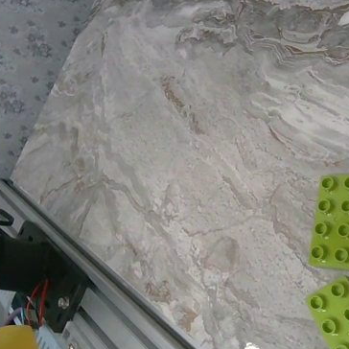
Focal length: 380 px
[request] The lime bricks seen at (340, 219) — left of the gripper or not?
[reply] No
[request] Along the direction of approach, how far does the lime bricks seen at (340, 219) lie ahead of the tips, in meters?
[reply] Looks like 0.146 meters.
